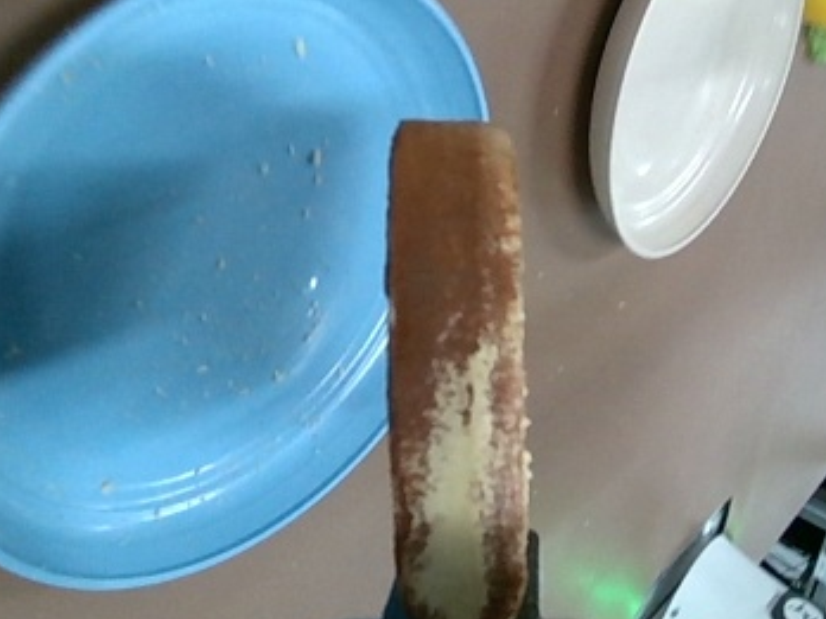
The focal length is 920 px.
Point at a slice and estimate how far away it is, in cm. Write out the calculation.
Location: (459, 456)
Opposite edges: (390, 447), (523, 445)
Span in pixels = √((523 - 390)² + (447 - 445)²) = 133 px
Physical span ≈ 1.7 cm
Distance from the camera = focal length · physical span / span in pixels = 920 · 1.7 / 133 = 11.8 cm
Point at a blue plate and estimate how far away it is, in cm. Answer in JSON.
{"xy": [143, 373], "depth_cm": 26.8}
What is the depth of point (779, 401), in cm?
103.0
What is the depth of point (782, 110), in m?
0.668
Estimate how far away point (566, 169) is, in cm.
44.8
